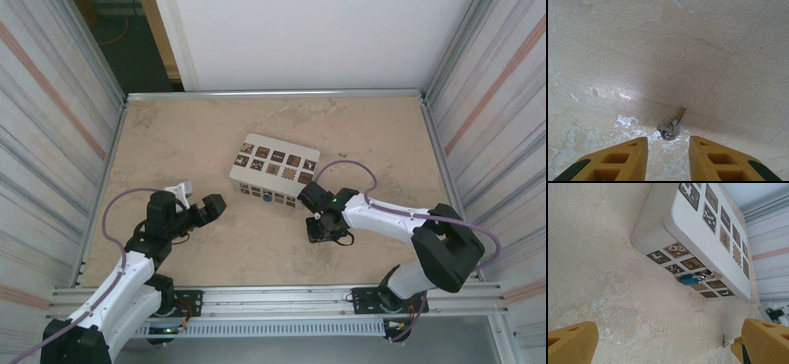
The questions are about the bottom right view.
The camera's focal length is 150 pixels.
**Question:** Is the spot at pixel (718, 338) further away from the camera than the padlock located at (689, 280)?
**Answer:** Yes.

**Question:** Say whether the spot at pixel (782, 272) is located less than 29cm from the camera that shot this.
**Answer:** No.

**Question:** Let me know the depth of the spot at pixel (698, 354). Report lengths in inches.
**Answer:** 10.7

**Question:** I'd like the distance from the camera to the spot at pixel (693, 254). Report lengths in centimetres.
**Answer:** 19.2

